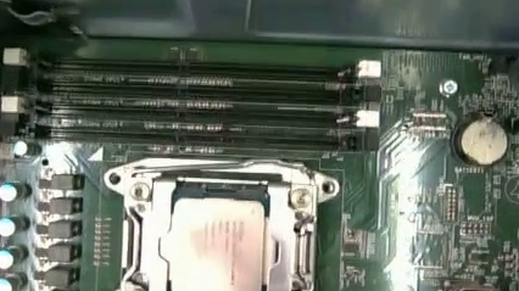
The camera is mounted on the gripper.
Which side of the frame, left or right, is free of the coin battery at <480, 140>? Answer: left
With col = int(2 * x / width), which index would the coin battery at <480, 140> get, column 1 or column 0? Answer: column 1
